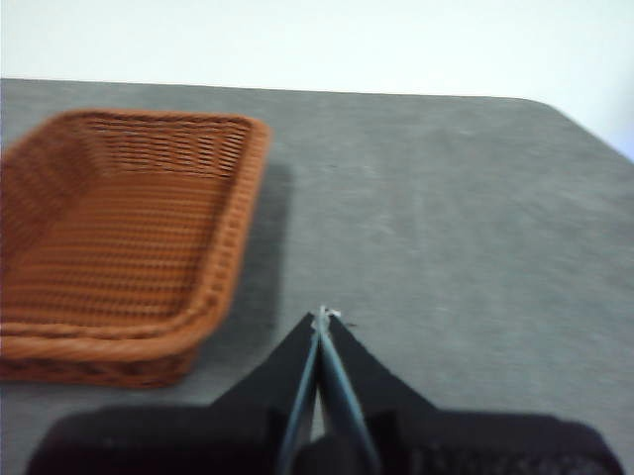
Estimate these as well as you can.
Q1. How far in front of the end effector tip, along its axis, is the basket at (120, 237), in centimeters? Number only.
A1. 20.0

Q2. Operator check: the basket left or right of TCP?
A2. left

